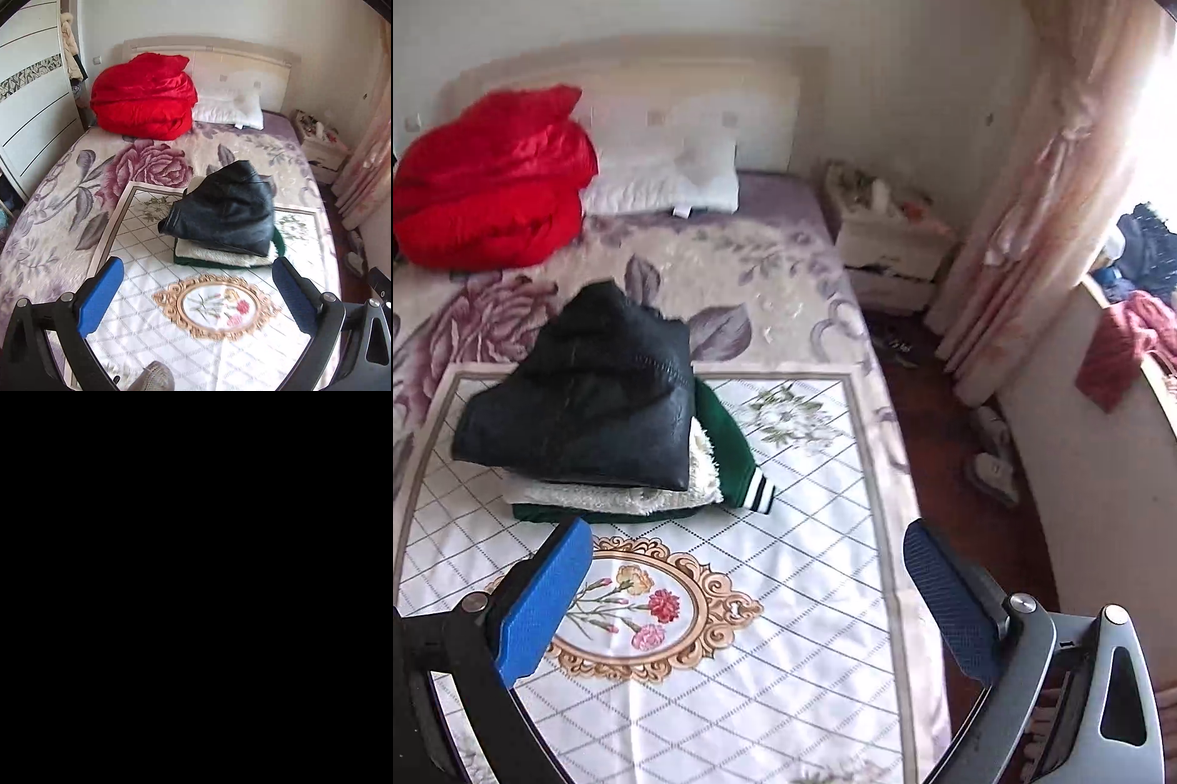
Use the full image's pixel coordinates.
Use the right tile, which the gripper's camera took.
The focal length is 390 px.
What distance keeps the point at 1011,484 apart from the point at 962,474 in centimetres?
18.8

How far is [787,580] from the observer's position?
49.5 centimetres

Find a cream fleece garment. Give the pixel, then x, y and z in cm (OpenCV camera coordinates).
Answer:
(625, 494), at (-18.9, 12.2, 42.1)

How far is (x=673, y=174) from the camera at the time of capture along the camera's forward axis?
3.240 ft

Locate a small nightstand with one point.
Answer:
[893, 242]

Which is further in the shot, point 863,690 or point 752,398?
point 752,398

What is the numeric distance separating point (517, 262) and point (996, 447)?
5.075 ft

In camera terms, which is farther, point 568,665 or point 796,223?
point 796,223

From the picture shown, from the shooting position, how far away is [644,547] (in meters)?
0.480

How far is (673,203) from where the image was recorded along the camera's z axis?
959 mm

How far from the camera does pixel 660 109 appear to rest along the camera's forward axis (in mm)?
948

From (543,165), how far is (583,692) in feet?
3.412

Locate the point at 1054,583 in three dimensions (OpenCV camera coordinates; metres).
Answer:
(0.957, 0.631, 0.967)

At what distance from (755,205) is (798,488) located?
0.882 metres

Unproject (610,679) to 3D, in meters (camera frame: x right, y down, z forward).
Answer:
(-0.220, 0.378, 0.361)

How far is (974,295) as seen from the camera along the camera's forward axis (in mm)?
1236

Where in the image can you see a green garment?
[730,448]

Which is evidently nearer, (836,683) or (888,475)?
(836,683)

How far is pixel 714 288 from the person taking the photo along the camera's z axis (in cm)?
82.7

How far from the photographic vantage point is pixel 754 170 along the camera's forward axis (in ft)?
4.039
